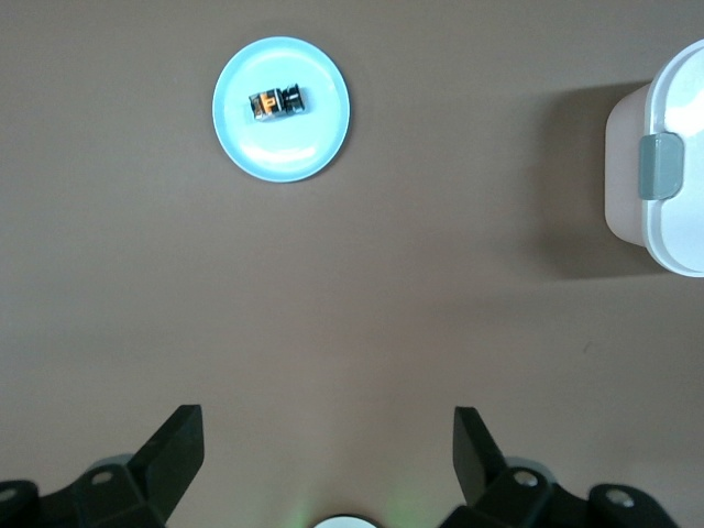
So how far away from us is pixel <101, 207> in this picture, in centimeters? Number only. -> 62.2
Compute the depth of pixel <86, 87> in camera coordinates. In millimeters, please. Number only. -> 591
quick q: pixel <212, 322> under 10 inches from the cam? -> no
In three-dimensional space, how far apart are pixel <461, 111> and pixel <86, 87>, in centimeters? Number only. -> 52.2
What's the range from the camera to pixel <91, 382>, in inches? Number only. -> 26.6
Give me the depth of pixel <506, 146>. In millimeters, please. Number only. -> 578
